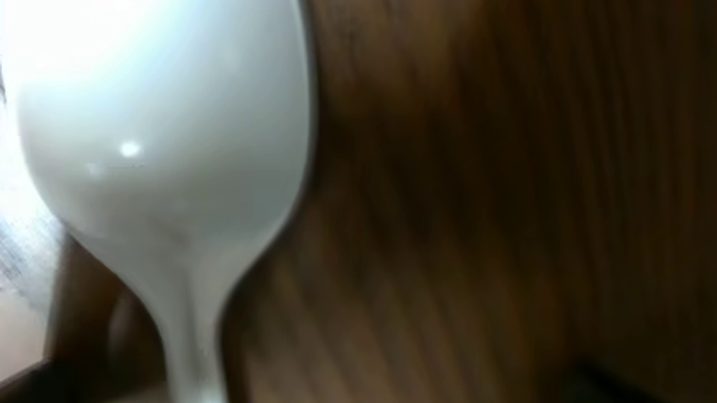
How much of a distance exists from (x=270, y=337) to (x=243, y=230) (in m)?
0.022

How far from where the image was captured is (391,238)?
0.083 m

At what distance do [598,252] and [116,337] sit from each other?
0.078 m

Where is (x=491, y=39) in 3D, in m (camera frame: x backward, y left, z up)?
(-0.071, -0.016, 0.020)

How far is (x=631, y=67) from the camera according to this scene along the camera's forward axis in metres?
0.074

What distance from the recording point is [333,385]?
0.320 ft

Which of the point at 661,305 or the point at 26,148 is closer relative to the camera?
the point at 26,148

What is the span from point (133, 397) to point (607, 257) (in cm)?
8.3

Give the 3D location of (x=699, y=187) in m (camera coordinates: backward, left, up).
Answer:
(-0.083, -0.048, 0.002)

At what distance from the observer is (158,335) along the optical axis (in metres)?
0.090

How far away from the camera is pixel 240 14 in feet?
0.218

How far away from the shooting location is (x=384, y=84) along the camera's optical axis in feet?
0.237

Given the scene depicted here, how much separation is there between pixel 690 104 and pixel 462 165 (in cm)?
3.1

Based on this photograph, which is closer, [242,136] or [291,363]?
[242,136]

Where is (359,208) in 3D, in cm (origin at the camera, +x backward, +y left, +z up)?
(-8.0, 0.0, -0.1)

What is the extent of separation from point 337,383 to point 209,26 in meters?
0.063

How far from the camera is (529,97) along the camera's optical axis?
0.244ft

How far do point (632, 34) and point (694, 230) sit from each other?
0.033m

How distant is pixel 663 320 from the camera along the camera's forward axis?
3.71 inches

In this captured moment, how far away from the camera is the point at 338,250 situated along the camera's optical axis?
8.4 centimetres

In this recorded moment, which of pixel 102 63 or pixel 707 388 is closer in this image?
pixel 102 63
